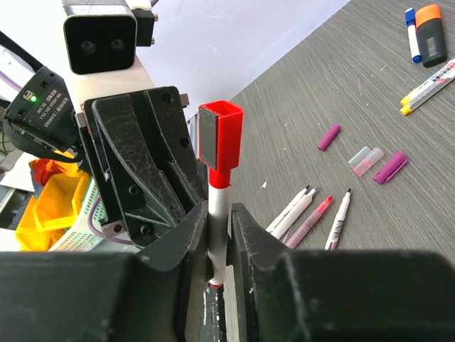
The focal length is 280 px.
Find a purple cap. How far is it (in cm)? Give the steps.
Position in the image: (335, 128)
Opposite edges: (320, 149), (338, 125)
Size in pixels = √((338 − 320)² + (149 − 125)²) = 30 px
Real size ≈ 4.2 cm
Distance from the camera = focal length × real size / size in pixels = 280 × 4.2 / 30 = 39.2 cm
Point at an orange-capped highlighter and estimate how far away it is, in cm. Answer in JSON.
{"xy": [429, 23], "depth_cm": 36.8}
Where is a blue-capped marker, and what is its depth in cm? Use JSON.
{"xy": [409, 14], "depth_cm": 40.6}
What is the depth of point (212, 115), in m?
0.096
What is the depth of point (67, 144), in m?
0.239
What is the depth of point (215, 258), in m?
0.136
